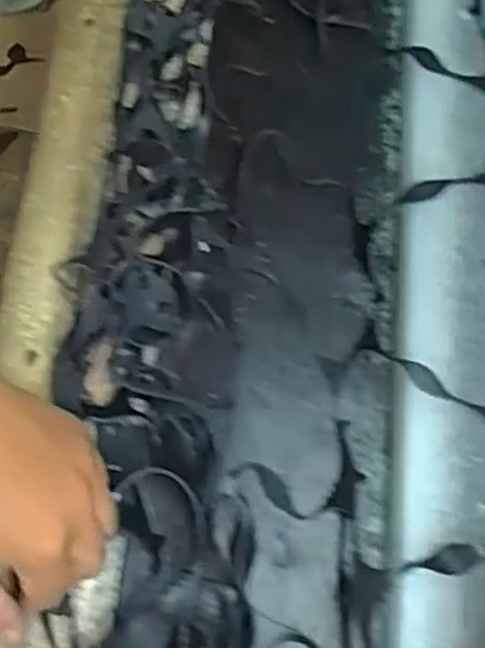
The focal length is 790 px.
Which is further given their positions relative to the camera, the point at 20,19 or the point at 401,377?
the point at 20,19

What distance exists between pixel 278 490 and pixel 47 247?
19.3cm

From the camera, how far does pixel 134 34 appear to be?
0.506 m

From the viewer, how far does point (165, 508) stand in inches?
17.19

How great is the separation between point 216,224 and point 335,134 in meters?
0.113

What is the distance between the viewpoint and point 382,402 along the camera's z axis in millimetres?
484

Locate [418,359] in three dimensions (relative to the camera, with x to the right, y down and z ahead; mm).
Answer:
(98, 19, 460)

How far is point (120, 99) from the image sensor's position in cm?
50.4

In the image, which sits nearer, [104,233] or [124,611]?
[124,611]

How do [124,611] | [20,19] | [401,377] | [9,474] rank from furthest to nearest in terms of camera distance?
[20,19]
[401,377]
[124,611]
[9,474]

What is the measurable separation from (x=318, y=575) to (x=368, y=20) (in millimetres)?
384

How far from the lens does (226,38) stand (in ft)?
1.767

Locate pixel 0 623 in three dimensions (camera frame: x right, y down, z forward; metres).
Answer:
(-0.111, 0.137, 0.357)

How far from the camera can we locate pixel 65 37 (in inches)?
18.74

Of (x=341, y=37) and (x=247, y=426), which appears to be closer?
(x=247, y=426)

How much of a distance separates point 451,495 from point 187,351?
0.541ft

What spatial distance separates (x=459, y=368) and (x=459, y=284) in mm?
53

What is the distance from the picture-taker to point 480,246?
0.489 m

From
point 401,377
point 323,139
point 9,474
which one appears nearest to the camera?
point 9,474

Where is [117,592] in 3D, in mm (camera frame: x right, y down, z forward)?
(-68, 143, 425)

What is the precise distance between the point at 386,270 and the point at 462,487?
5.72 inches

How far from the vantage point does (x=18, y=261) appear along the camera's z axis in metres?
0.436

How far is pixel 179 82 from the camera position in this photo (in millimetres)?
508
